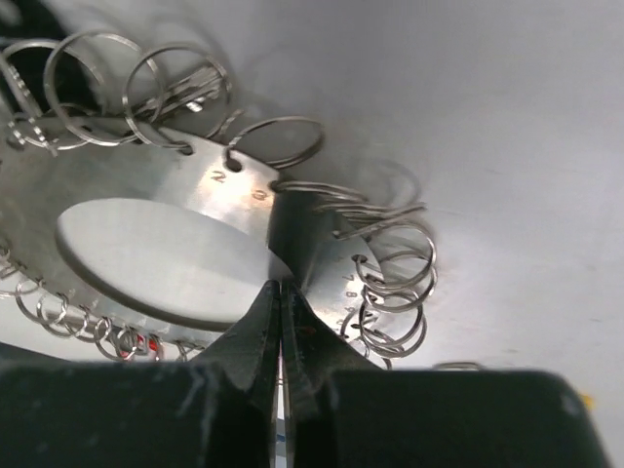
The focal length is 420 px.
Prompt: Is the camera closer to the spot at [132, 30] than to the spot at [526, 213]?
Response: yes

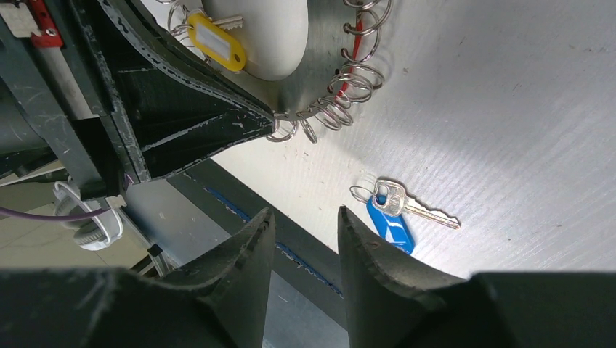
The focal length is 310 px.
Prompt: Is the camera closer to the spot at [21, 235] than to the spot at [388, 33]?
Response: no

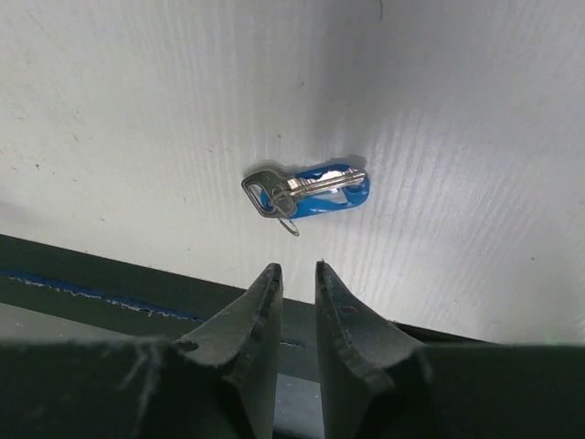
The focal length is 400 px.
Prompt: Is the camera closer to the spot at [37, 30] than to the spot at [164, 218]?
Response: yes

